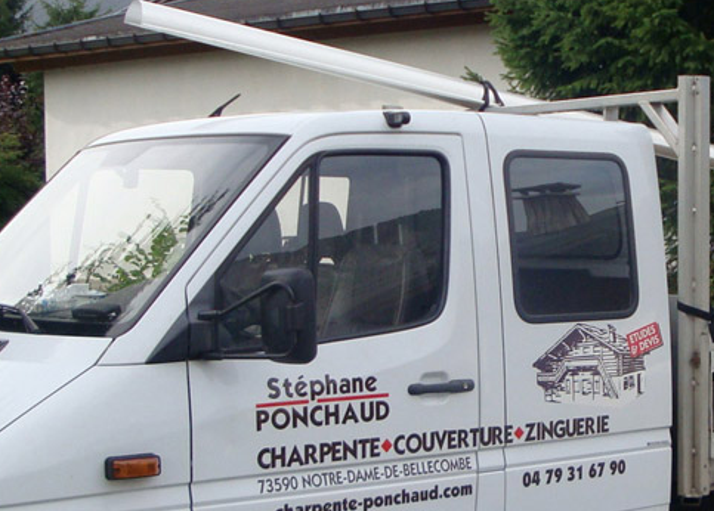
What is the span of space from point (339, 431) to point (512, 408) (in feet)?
2.48

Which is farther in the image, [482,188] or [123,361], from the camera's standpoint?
[482,188]

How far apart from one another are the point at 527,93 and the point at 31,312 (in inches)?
287

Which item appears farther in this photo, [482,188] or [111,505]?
[482,188]

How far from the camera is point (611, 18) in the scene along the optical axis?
35.2ft

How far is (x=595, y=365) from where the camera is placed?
18.1 ft

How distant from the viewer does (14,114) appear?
22.3m

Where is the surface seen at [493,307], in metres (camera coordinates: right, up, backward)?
(0.51, -0.20, -5.26)

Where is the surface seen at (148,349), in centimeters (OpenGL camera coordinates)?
(-67, -30, -458)

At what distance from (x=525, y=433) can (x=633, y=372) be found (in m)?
0.61

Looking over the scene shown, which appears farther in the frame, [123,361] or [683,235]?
[683,235]

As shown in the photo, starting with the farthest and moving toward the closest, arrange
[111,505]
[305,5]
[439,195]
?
[305,5] → [439,195] → [111,505]

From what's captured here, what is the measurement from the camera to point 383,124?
17.0 feet

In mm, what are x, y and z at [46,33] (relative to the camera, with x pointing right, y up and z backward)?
(-4539, 3259, -21189)

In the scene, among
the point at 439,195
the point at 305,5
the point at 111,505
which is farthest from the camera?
the point at 305,5

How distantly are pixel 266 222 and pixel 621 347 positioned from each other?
163cm

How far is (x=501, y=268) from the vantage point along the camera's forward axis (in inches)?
209

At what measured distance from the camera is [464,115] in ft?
17.9

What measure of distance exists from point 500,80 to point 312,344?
9.36 meters

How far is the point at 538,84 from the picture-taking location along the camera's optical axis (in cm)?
1149

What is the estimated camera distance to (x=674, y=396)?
19.0 feet

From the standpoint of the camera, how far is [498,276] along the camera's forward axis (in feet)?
17.4

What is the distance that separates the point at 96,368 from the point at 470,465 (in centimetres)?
146
